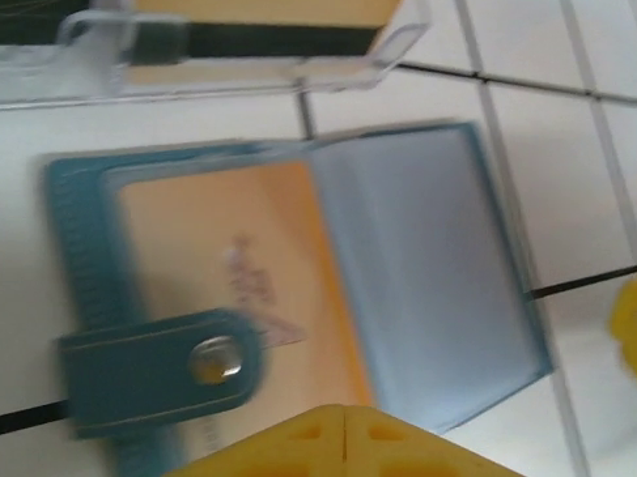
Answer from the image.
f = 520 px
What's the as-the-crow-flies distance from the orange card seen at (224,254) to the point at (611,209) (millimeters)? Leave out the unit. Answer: 223
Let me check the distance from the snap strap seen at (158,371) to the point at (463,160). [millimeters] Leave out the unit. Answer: 136
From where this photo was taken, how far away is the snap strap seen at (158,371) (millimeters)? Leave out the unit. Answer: 105
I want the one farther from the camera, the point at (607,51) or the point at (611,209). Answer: point at (607,51)
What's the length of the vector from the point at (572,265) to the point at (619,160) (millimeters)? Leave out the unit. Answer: 92
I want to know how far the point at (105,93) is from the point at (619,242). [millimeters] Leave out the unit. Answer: 250
